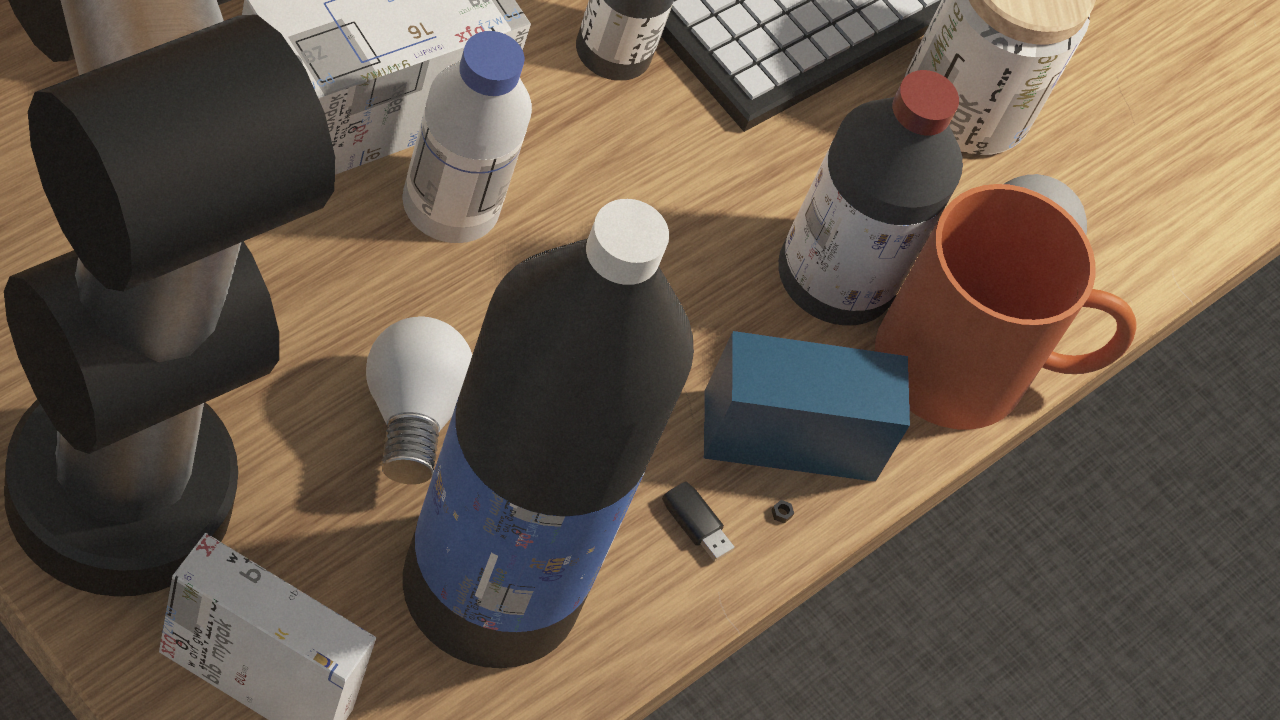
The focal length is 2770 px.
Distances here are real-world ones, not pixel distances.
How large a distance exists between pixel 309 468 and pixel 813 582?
257 millimetres

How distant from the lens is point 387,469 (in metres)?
1.332

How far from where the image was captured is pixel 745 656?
241.7cm

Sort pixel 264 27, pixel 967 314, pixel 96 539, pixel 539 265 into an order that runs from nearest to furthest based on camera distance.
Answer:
pixel 264 27 → pixel 539 265 → pixel 96 539 → pixel 967 314

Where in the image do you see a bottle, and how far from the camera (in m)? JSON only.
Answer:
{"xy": [874, 202], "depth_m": 1.377}

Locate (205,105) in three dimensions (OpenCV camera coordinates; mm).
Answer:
(-162, -95, 1033)

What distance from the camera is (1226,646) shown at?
2532 mm

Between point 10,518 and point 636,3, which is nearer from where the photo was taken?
point 10,518

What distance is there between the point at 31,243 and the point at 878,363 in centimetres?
42.7

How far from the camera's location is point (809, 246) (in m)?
1.434

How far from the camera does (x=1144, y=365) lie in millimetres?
2678

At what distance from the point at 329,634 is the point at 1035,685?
4.424 feet

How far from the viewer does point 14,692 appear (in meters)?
2.251

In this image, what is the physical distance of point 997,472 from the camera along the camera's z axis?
2.575 m

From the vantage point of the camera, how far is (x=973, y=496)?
255.6 cm

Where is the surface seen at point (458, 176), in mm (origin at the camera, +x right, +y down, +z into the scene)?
(-91, -92, 1391)

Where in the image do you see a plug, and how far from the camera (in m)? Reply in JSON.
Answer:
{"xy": [697, 520], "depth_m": 1.375}

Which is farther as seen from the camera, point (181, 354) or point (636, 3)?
point (636, 3)

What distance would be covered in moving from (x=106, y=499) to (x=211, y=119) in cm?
28.6
